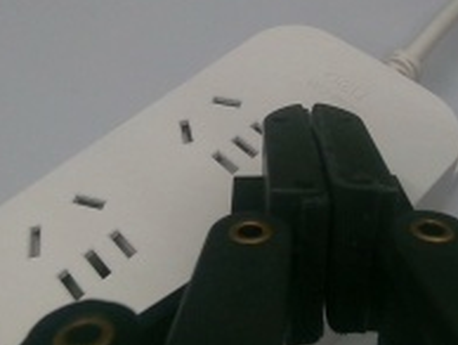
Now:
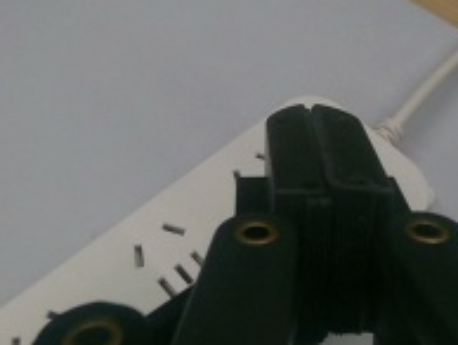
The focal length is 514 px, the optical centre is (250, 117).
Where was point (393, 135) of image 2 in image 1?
[406, 70]
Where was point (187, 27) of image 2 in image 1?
out of view
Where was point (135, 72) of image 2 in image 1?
[88, 34]
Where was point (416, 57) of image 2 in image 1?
out of view
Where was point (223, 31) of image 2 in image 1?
out of view
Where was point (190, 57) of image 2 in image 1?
[154, 14]
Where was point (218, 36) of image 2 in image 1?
out of view
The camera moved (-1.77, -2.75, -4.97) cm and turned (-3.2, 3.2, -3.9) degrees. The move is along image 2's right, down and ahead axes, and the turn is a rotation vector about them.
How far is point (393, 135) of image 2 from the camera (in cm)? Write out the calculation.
Same point in image 1: (406, 70)
Lens distortion: small
Without the rotation = (406, 70) rotated by (3.2, -3.2, 3.9) degrees = (380, 52)
Shift in y = 52 − 135 = -83 px
Pixels from centre = 52 − 117 = -65 px
Depth = (focal length × move down − pixels from centre × move ahead) / shift = (514 × (-2.75) − (-65) × (-4.97)) / (-83) = (-1413.5 − 323.05) / (-83) = -1736.55 / (-83) = 20.9 cm
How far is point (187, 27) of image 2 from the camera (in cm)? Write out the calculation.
Same point in image 1: out of view, so can't triangulate
Estimated depth ≈ 26.9 cm
